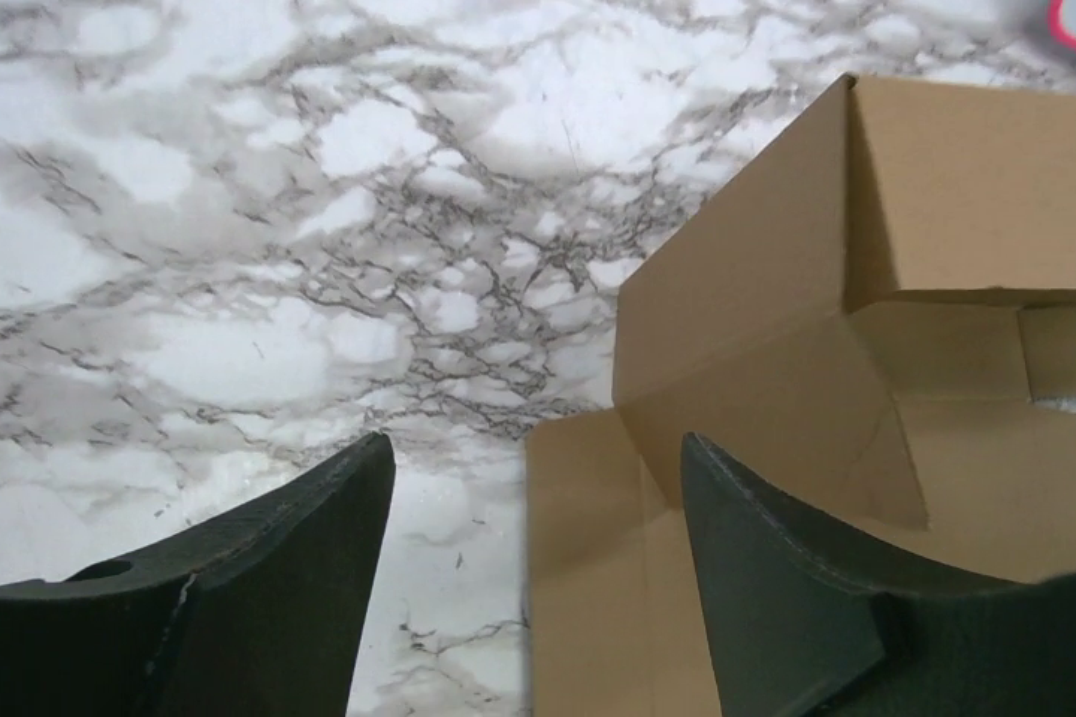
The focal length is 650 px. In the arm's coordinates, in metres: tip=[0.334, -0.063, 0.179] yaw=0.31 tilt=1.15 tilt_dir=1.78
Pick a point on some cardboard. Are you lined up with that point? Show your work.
Cardboard: pixel (915, 275)
Spot straight below the gripper: (471, 497)
Error right in the picture ≈ 0.088 m
Error up in the picture ≈ 0.040 m
Picture right, in the arm's axes = (cos(yaw), sin(yaw)) = (cos(0.31), sin(0.31)) = (0.952, 0.305)
Picture up, in the arm's axes = (-sin(yaw), cos(yaw)) = (-0.305, 0.952)
Move = error right × picture right + error up × picture up = 0.088 × (0.952, 0.305) + 0.040 × (-0.305, 0.952) = (0.072, 0.065) m
Target = tip + move = (0.334, -0.063) + (0.072, 0.065) = (0.406, 0.002) m
Distance to move = √(0.072² + 0.065²) = 0.097 m
Lined up (within 0.02 m)? 0.097 ≥ 0.02, so no
